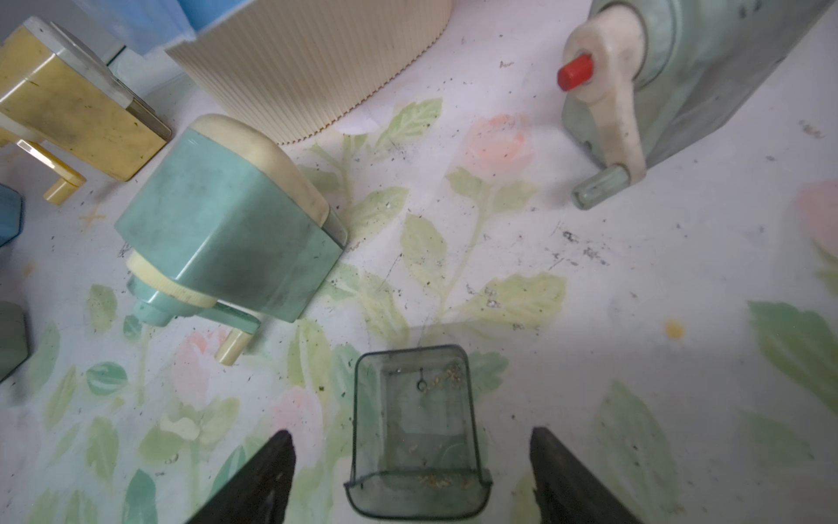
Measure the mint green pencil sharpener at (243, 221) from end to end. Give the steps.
Physical size ≈ 8.4 cm
Opposite edges: (166, 323), (290, 160)
Size in pixels = √((290 − 166)² + (323 − 160)²) = 205 px
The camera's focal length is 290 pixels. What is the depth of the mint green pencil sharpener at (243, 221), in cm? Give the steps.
Depth = focal length × physical size ÷ size in pixels = 290 × 8.4 ÷ 205 = 11.9 cm
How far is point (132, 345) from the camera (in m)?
0.195
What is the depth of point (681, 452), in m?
0.118
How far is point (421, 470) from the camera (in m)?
0.135
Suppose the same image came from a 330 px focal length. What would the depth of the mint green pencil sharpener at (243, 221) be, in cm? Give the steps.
Depth = focal length × physical size ÷ size in pixels = 330 × 8.4 ÷ 205 = 13.5 cm
